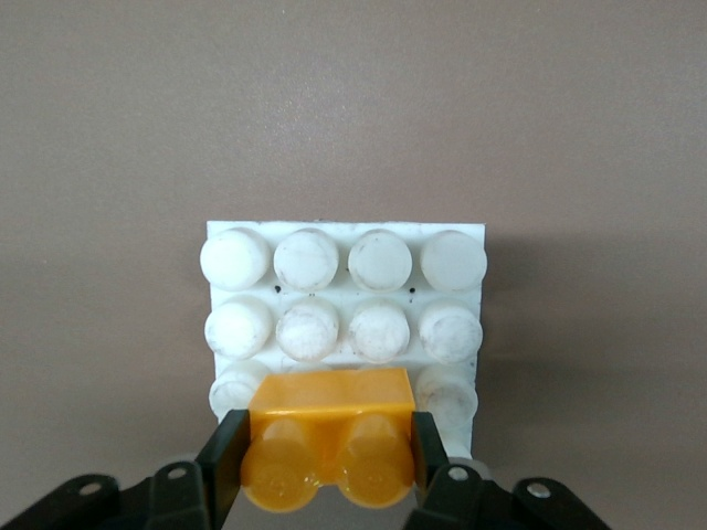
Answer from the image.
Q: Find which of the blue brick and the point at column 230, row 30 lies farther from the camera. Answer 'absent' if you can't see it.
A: absent
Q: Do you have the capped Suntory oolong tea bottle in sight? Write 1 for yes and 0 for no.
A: 0
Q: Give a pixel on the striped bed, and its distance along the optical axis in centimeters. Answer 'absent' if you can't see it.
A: absent
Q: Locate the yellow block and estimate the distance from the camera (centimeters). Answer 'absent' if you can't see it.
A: column 329, row 451, 16 cm
